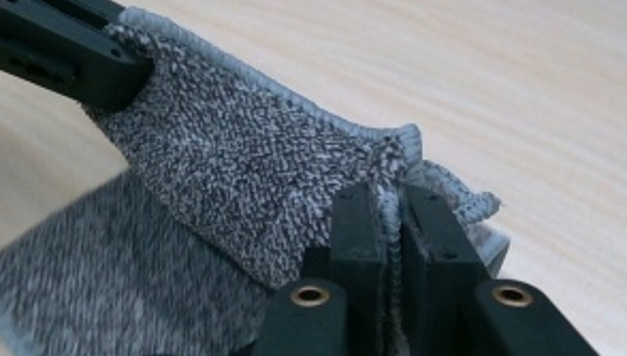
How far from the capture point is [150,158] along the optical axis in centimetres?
12.9

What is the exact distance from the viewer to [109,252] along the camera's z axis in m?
0.18

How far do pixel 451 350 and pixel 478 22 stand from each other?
29.6 cm

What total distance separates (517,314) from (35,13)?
0.456 feet

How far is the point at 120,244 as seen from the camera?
0.598 feet

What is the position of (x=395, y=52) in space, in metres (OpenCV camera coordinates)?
(0.051, -0.078, 0.287)

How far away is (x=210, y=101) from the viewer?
0.393 feet

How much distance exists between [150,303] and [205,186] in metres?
0.07

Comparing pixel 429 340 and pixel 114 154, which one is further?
pixel 114 154

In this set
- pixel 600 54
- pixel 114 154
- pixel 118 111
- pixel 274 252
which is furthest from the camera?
pixel 600 54

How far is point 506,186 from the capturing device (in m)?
0.21

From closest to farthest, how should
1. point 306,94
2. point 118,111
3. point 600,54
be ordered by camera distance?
1. point 118,111
2. point 306,94
3. point 600,54

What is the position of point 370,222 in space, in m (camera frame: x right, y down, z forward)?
(0.010, 0.008, 0.080)

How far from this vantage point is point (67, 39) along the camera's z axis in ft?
0.43

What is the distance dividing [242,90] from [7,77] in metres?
0.21

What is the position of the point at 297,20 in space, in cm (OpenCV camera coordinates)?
(-1.0, -10.4, 31.0)

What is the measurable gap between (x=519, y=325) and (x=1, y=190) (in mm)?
217

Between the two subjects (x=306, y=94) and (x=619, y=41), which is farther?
(x=619, y=41)

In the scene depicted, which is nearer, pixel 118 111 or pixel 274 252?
pixel 274 252

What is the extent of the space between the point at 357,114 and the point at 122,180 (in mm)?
118

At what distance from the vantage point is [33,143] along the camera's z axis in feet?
0.74

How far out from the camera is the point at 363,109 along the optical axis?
0.25 m

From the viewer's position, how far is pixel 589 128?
0.24m
